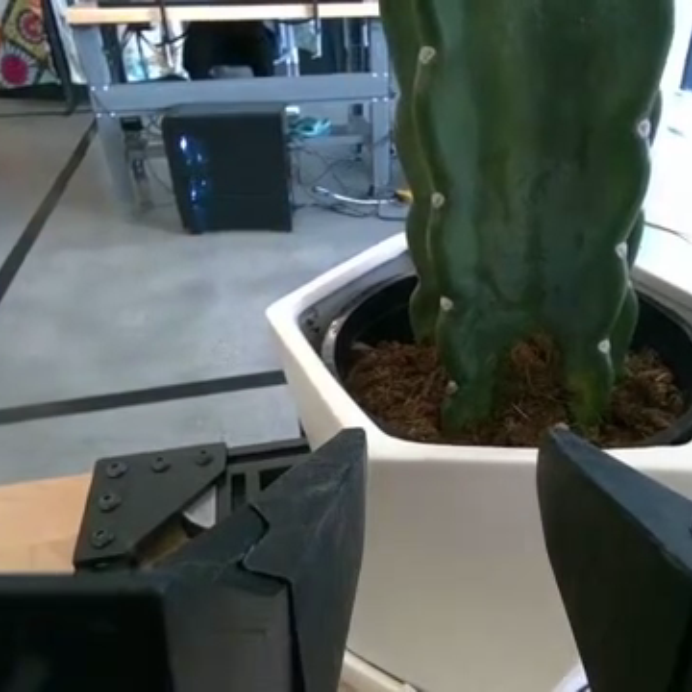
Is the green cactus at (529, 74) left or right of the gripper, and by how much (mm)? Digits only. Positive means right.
16
